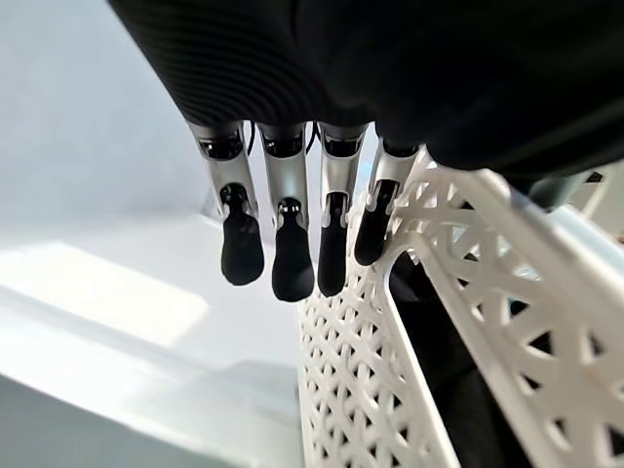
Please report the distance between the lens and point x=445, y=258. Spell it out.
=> Ten centimetres.
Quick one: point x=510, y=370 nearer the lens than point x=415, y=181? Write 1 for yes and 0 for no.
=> 1
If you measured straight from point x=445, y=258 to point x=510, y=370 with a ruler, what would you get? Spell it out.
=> Four centimetres.
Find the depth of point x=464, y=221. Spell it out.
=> Ten centimetres.
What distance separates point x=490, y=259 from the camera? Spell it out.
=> Eight centimetres.
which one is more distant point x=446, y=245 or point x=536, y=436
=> Point x=446, y=245.
